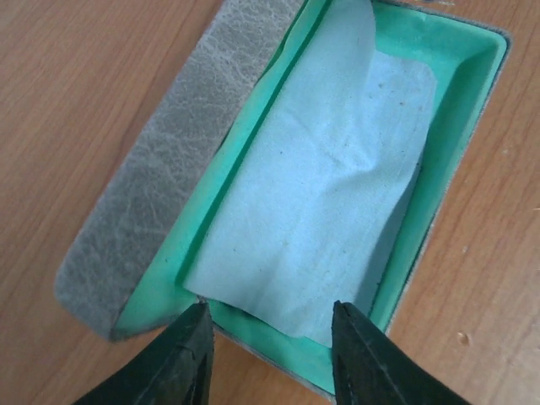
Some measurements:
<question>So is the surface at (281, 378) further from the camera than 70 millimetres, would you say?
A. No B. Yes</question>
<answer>B.</answer>
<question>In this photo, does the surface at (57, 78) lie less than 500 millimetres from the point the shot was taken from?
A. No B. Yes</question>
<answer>B.</answer>
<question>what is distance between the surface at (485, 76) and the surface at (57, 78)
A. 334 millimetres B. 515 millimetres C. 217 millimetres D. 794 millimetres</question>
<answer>C.</answer>
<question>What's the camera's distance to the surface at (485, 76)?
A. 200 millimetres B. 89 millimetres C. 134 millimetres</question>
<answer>C.</answer>
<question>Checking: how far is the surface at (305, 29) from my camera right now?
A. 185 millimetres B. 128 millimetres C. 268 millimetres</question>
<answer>B.</answer>
